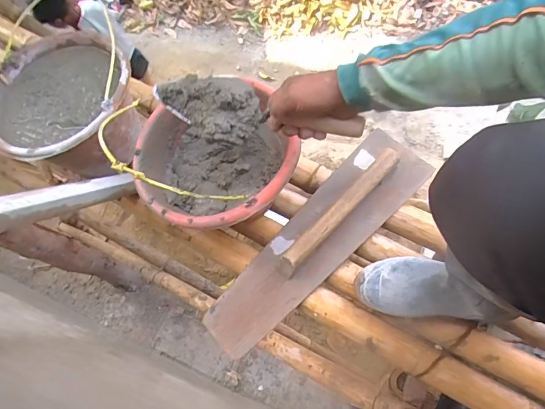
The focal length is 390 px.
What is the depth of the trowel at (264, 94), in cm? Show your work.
Edge pixels: (157, 85), (364, 127)
True size ≈ 29.5 cm
Apparent size = sqrt((364 - 157)^2 + (127 - 85)^2) = 211 px
Distance = focal length * true size / apparent size = 390 * 29.5 / 211 = 54.5 cm
